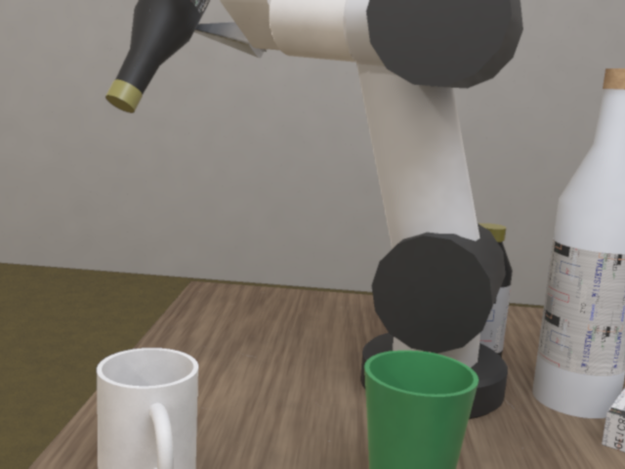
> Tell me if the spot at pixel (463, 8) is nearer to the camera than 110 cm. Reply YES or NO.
YES
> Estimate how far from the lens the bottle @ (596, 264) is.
about 58.8 cm
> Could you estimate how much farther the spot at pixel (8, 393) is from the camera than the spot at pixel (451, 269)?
about 163.4 cm
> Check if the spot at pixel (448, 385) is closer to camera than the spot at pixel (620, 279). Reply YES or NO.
YES
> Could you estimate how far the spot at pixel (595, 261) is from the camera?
about 58.8 cm
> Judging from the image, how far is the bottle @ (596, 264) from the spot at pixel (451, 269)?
about 12.6 cm
